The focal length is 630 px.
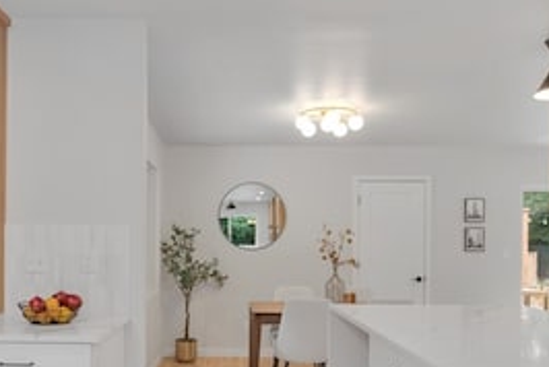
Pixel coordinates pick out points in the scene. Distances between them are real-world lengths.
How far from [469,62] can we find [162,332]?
4.03 m

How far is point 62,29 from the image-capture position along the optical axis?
3108 millimetres

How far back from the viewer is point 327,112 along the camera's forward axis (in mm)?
4938

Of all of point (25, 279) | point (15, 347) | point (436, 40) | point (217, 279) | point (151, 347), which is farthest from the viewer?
point (217, 279)

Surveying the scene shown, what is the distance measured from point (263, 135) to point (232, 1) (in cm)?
333

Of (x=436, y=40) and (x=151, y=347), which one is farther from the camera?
(x=151, y=347)

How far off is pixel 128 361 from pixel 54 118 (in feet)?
4.11

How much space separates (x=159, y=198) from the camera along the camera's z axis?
6.38 m

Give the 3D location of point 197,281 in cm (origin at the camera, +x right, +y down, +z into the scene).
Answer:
(-84, 106, 657)

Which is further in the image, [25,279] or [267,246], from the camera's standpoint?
[267,246]

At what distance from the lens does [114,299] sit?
9.81 feet

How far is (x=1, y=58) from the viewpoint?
9.88 ft

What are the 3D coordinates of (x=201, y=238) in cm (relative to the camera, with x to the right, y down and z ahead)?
(-81, 61, 670)

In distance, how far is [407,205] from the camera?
7.06m

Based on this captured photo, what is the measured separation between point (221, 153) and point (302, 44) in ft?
11.2

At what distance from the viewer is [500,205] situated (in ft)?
23.6

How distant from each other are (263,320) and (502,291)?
3406mm

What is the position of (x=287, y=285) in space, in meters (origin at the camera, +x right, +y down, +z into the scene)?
(0.13, 1.12, 6.71)

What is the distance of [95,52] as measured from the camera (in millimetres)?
3105

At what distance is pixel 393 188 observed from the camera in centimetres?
704

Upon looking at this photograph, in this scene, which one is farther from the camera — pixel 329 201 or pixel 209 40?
pixel 329 201

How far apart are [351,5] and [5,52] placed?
1.68m

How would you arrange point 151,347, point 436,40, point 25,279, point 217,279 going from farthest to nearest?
point 217,279
point 151,347
point 436,40
point 25,279
